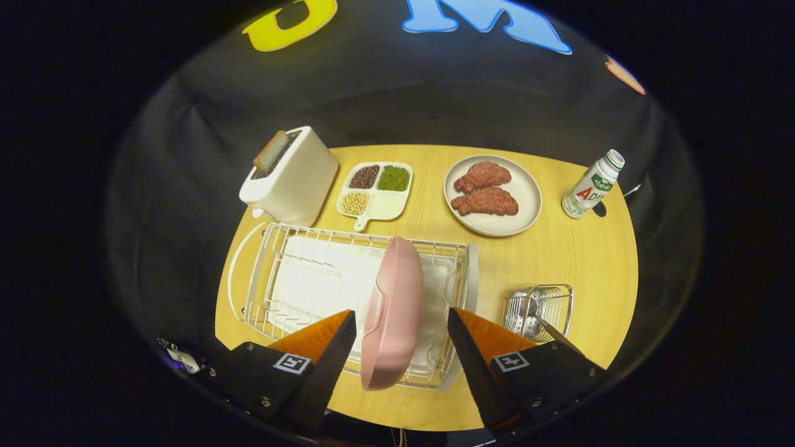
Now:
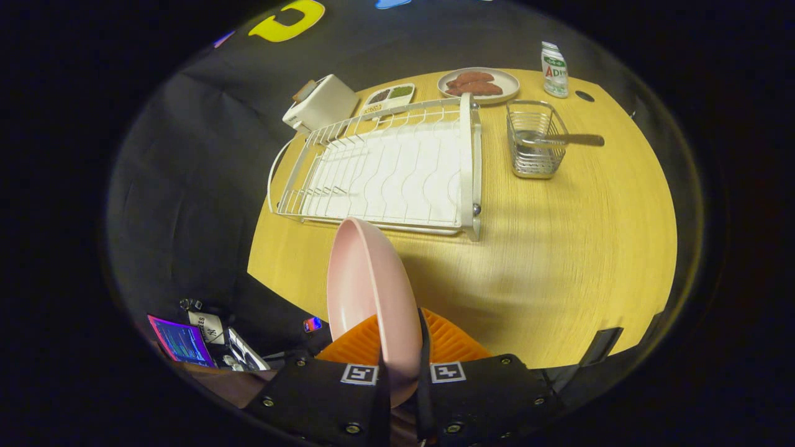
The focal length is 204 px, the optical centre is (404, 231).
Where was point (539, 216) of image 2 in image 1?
hidden
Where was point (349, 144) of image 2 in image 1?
[318, 252]
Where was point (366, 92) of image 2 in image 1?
[349, 155]
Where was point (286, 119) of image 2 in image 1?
[243, 200]
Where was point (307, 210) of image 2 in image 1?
[274, 320]
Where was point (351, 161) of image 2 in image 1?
[323, 279]
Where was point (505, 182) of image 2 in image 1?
hidden
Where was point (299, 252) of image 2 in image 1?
hidden
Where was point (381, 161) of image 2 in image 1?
[360, 295]
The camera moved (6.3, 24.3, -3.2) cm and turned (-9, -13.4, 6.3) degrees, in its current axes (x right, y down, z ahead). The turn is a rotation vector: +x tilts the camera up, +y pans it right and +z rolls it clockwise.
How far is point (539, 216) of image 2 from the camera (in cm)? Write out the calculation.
In image 1: hidden, so can't triangulate
Depth by eye ≈ 24.5 cm
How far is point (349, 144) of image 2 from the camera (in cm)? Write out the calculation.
In image 1: (318, 252)
Lens distortion: too large to triangulate
Depth by eye ≈ 45.8 cm
